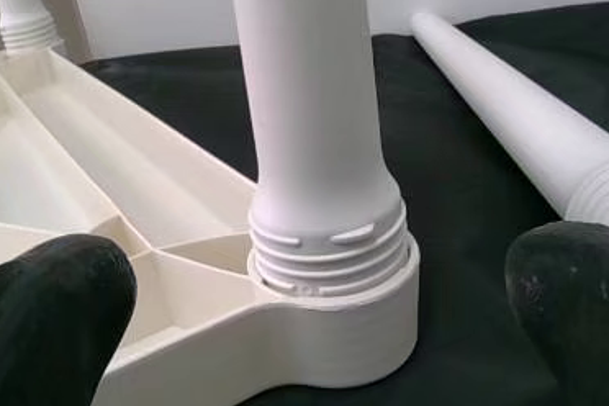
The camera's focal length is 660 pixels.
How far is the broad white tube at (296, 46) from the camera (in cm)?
18.3
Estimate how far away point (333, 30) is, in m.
0.17
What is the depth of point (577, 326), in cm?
8.3
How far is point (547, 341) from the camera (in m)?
0.09
